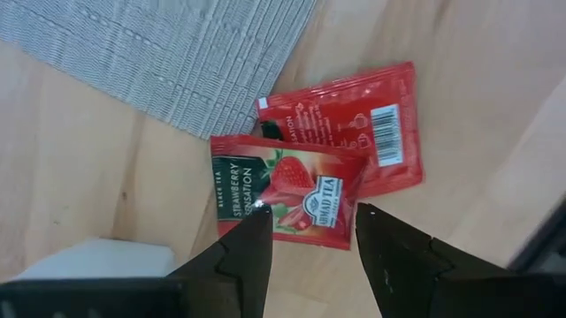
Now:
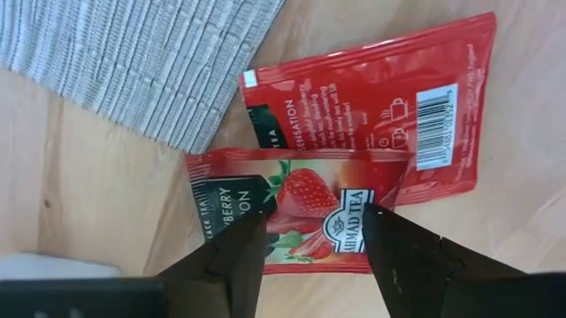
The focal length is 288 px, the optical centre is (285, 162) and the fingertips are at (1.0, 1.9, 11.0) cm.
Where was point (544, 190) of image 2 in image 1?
[477, 183]
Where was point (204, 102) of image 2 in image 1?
[243, 112]
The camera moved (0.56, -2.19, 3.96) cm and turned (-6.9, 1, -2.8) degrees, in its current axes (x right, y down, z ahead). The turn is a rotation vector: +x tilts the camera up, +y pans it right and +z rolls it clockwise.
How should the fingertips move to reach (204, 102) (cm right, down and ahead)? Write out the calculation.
In image 1: (243, 112)
Lens distortion: small
Corrected for the turn = (243, 112) rotated by (6.9, -1, 2.8) degrees = (240, 73)
Parallax in x = 240 - 204 = 36 px
Pixels from centre = 240 - 285 = -45 px
Depth = (focal length * move right - pixels from centre * move ahead) / parallax = (288 * 0.56 - (-45) * 3.96) / 36 = (161.28 - (-178.2)) / 36 = 339.48 / 36 = 9.4 cm
Right of the camera = (x - centre x) * depth / focal length = (204 - 285) * 9.4 / 288 = -2.6 cm
Down from the camera = (y - centre y) * depth / focal length = (102 - 162) * 9.4 / 288 = -2.0 cm
Offset = (right, down, depth) - fingertips = (-2.6, -2.0, 9.4) - (1.0, 1.9, 11.0) = (-3.6, -3.9, -1.6) cm
Between the fingers? no
